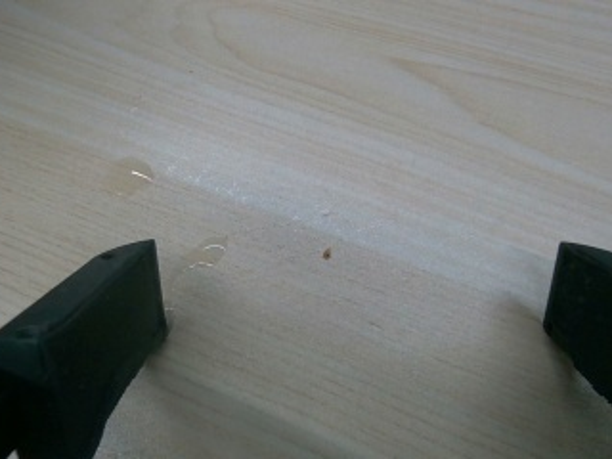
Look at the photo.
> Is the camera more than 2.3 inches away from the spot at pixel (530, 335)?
Yes
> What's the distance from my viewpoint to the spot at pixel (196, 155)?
4.8 inches
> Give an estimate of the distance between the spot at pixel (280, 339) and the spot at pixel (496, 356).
2.0 inches
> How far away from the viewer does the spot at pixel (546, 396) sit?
3.5 inches
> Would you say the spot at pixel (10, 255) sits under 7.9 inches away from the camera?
Yes
